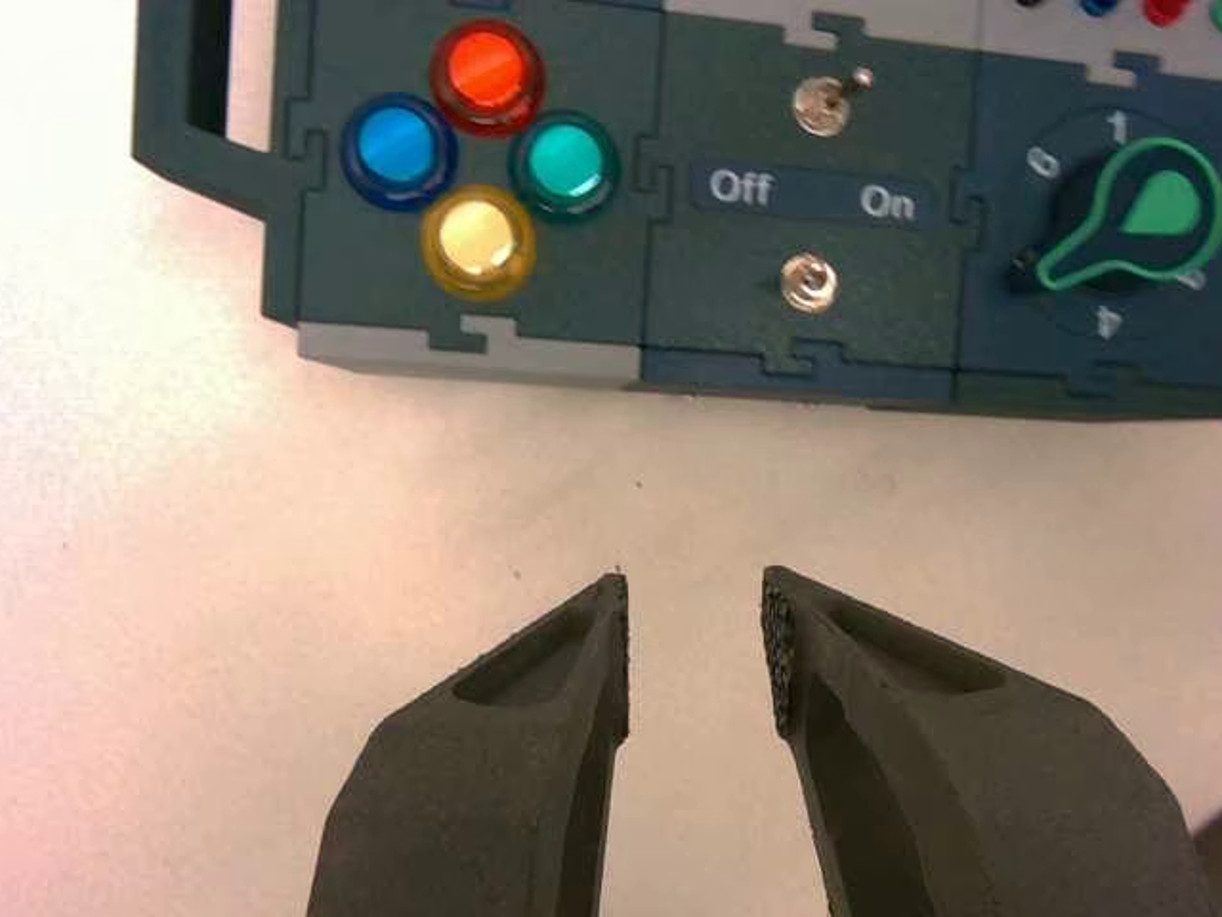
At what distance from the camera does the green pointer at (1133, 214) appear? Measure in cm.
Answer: 24.2 centimetres
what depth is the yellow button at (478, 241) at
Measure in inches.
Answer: 9.2 inches
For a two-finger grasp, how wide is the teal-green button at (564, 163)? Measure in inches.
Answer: 1.2 inches
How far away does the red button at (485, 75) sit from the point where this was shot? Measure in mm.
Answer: 231 millimetres
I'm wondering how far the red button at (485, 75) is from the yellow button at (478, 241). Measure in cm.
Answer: 4.6 centimetres
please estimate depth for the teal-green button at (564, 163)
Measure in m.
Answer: 0.234 metres
